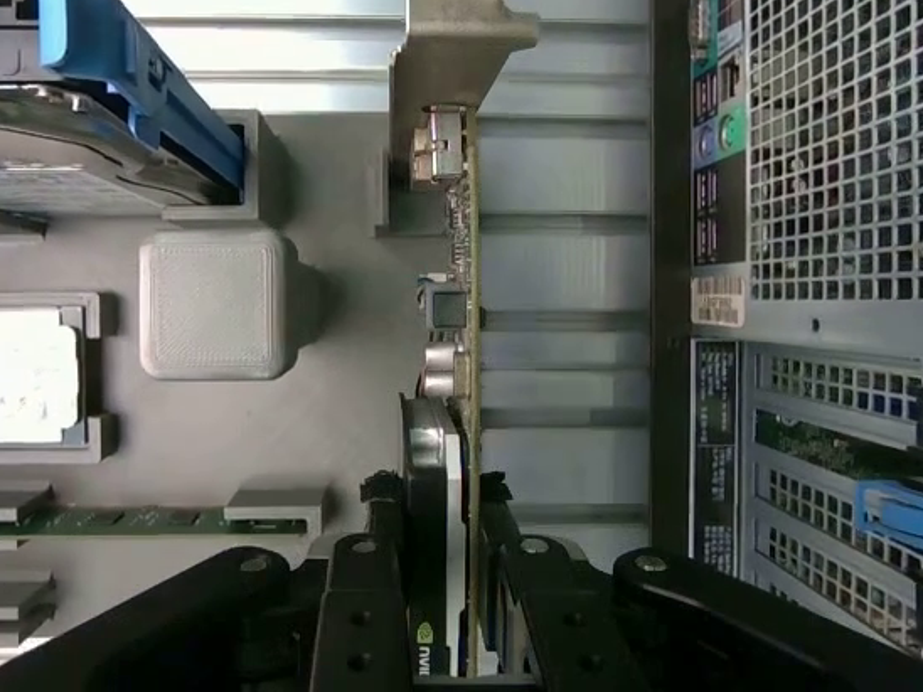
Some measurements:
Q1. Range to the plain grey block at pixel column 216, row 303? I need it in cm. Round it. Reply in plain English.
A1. Along the camera's viewing axis, the plain grey block at pixel column 216, row 303 is 12 cm out.

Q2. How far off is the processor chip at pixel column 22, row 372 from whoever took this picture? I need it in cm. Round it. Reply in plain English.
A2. From where the picture was taken, the processor chip at pixel column 22, row 372 is about 25 cm away.

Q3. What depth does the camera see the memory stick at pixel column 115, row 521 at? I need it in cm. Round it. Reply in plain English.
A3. In camera coordinates, the memory stick at pixel column 115, row 521 has a depth of 25 cm.

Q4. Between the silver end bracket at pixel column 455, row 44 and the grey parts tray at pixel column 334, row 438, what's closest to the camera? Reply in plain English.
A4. Of the silver end bracket at pixel column 455, row 44 and the grey parts tray at pixel column 334, row 438, the shallower in depth is the silver end bracket.

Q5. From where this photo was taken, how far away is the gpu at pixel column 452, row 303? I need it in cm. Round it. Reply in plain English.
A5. The distance from the camera to the gpu at pixel column 452, row 303 is 15 cm.

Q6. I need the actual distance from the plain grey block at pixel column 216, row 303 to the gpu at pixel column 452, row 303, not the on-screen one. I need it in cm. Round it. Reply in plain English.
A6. The 3D distance between the plain grey block at pixel column 216, row 303 and the gpu at pixel column 452, row 303 comes to 5 cm.

